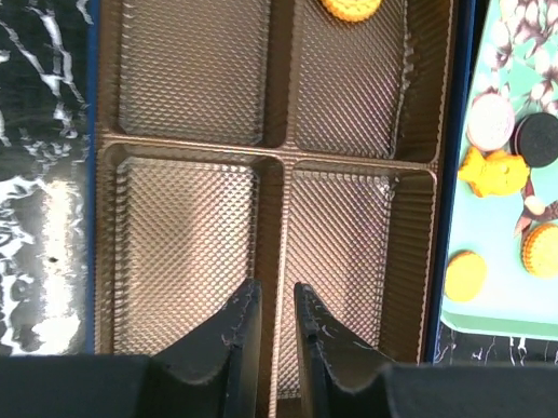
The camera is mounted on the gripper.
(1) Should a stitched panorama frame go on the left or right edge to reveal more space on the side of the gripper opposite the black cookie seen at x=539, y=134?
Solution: left
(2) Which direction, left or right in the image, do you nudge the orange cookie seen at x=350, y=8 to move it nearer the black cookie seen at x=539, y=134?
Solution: right
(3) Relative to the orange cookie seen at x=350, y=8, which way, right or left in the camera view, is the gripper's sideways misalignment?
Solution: left
